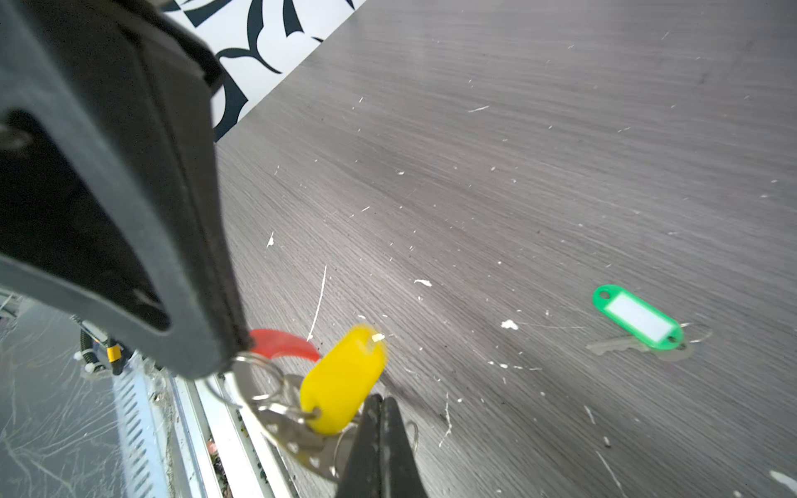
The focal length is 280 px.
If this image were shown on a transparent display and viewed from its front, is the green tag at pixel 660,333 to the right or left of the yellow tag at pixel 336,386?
right
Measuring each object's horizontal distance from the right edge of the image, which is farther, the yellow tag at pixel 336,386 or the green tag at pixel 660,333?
the yellow tag
